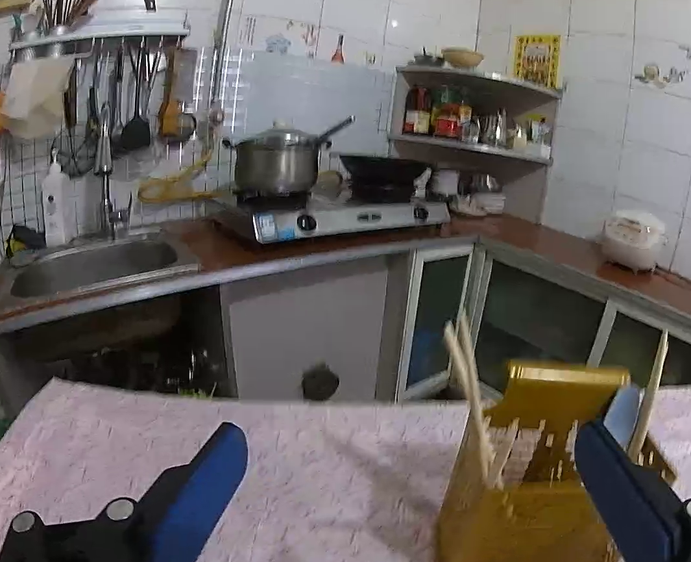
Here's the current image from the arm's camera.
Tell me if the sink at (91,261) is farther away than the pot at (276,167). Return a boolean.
False
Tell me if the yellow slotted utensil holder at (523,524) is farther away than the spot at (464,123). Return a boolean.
False
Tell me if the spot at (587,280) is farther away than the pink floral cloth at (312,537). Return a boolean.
True
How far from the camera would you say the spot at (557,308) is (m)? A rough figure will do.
That's 1.19 m.
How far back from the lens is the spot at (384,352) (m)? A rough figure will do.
1.38 m or so.
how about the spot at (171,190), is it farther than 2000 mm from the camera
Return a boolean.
False
